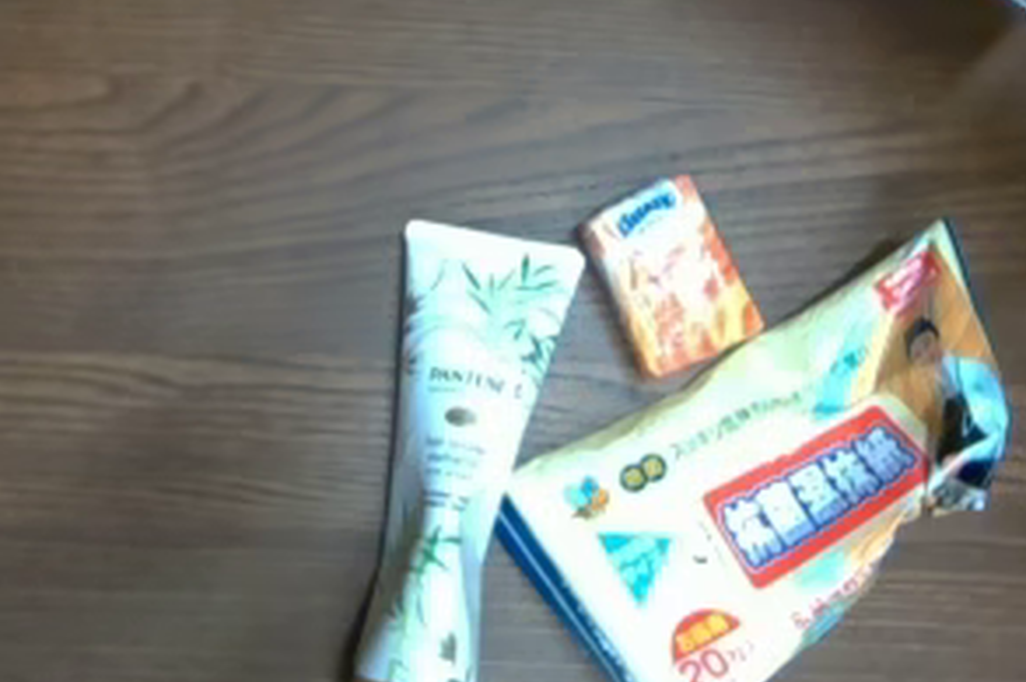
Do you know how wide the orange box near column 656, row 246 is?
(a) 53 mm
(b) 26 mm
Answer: (a)
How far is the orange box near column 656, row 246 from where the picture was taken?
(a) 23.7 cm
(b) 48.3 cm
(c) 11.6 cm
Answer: (b)
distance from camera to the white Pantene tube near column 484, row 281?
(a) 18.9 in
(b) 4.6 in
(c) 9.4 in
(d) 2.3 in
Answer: (a)
